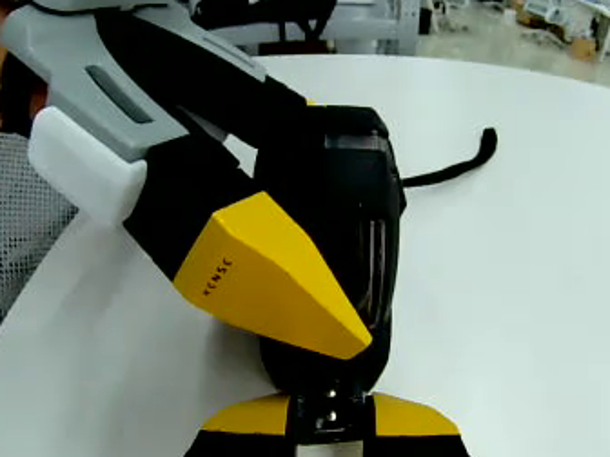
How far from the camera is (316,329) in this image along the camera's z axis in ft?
0.305

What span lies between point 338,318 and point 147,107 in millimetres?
71

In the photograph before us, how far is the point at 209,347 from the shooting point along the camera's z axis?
5.99 inches

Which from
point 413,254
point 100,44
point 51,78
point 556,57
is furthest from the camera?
point 556,57

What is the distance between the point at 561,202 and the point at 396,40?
76.9 centimetres

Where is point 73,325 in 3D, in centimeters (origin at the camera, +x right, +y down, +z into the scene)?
(-11.2, 4.8, 15.8)

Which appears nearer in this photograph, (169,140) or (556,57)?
(169,140)

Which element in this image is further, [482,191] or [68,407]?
[482,191]

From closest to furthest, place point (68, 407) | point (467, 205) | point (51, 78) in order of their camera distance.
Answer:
1. point (51, 78)
2. point (68, 407)
3. point (467, 205)

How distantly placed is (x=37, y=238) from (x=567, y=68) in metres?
3.852

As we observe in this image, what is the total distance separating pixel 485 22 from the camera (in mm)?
3683

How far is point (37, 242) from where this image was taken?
213 mm

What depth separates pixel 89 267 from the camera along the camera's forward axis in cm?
18.7

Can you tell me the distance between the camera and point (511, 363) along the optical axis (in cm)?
13.7

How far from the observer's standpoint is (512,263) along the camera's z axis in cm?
17.8

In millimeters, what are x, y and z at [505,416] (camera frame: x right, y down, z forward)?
(74, 73, 120)

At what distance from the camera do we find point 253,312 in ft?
0.299

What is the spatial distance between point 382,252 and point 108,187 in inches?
2.91

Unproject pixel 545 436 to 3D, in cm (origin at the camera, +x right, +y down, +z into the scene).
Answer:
(8.9, 8.1, 11.0)

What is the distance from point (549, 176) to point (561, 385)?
168 mm

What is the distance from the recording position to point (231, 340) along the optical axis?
155 mm

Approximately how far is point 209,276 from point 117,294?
0.374ft

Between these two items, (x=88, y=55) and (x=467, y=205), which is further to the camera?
(x=467, y=205)
